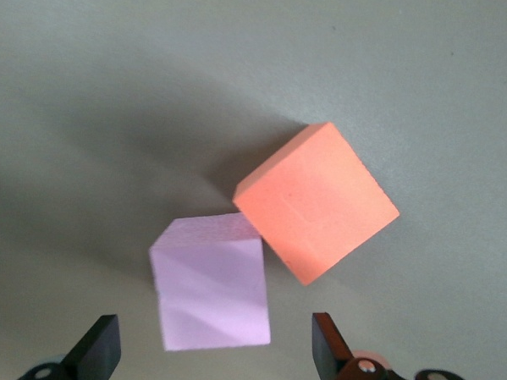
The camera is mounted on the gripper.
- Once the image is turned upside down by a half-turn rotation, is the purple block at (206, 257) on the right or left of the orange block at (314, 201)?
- Right
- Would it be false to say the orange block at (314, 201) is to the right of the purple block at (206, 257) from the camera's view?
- No
